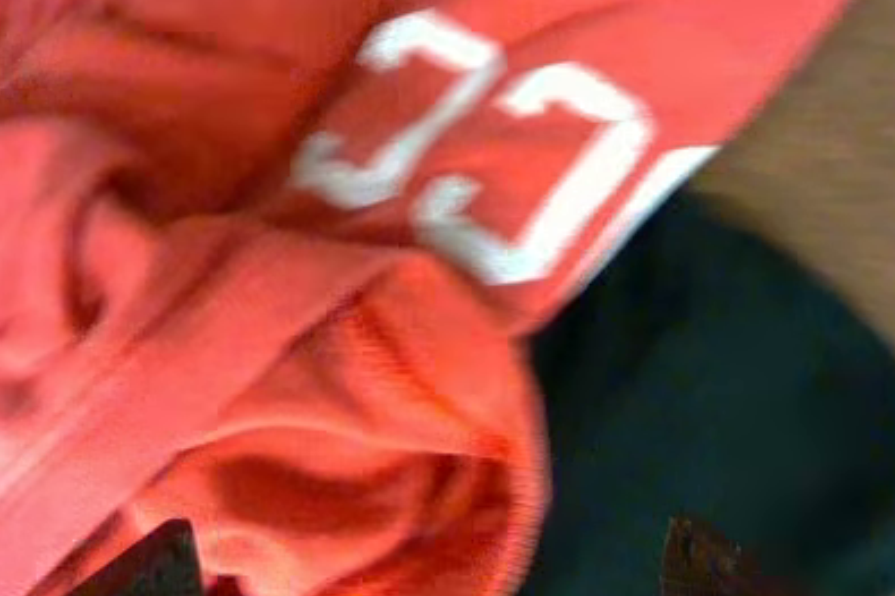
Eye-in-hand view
Query: Horizontal and vertical move so the jaws point at the red-orange T-shirt located at 166,343 in centimeters? A rough figure will do.
Result: left 5, then up 0
Query: What is the depth gap between the gripper fingertips and the red-orange T-shirt located at 166,343, along the approach direction only in centimeters? A rough figure will do. Leave out the unit.
Result: 5
